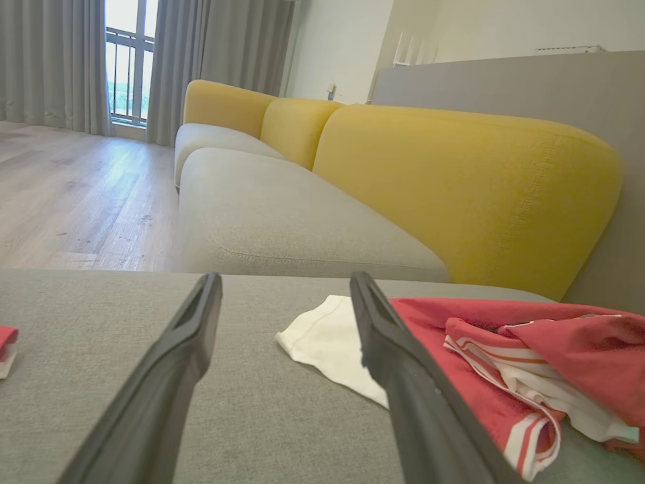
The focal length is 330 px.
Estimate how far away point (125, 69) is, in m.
3.12
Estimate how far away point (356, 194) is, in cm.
123.0
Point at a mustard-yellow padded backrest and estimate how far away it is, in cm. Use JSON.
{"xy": [496, 185], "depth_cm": 69.6}
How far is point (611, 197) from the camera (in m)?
0.68
